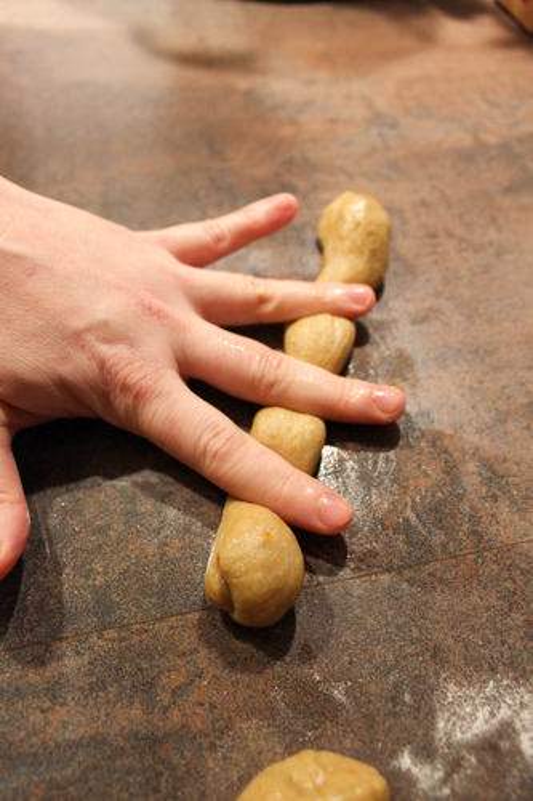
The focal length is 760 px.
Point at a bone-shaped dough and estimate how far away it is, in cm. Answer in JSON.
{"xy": [300, 439], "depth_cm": 26.7}
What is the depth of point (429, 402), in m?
0.30
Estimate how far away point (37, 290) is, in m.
0.27
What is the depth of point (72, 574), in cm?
25.3
